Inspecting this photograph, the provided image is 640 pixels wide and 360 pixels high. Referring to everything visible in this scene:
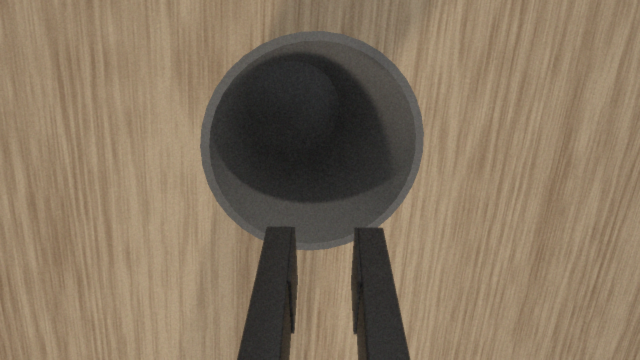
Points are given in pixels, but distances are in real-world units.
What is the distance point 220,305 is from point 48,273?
0.100 meters

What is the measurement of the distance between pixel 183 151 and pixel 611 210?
0.279 meters

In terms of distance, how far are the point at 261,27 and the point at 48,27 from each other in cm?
10.3

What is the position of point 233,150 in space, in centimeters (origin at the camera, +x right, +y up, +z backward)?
(-3.7, 1.3, -18.9)

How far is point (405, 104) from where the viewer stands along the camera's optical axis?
16.0cm

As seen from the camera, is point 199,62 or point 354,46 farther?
point 199,62

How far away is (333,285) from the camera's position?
28.4cm

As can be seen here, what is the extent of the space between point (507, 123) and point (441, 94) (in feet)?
0.154

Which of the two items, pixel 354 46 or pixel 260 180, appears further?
pixel 260 180

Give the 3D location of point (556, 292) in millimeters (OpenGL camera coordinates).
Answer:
(167, -80, -312)

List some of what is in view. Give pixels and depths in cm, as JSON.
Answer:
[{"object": "cup", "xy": [312, 138], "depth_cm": 24.7}]

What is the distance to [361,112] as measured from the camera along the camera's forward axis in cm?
21.1

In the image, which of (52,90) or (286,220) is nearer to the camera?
(286,220)

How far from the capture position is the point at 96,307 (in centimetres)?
26.5

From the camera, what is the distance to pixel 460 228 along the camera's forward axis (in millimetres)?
284

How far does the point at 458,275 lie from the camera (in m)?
0.295

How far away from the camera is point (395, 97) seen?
0.543 feet

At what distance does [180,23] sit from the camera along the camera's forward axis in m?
0.222
